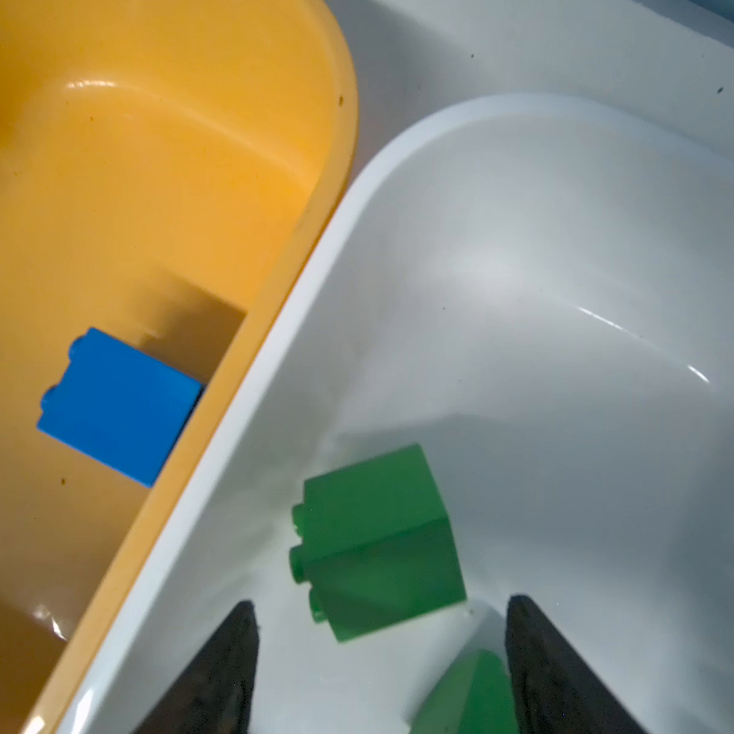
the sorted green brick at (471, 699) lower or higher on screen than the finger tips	lower
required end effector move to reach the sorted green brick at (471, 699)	1.2 in to the right, 2.0 in down, 0.4 in forward
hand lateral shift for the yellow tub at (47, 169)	5.0 in to the left
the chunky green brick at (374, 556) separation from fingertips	0.7 in
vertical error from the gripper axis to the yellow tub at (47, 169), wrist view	3.3 in up
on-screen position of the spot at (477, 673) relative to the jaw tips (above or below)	below
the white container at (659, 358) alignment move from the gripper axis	4.0 in to the right, 1.1 in up
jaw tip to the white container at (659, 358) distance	5.0 in
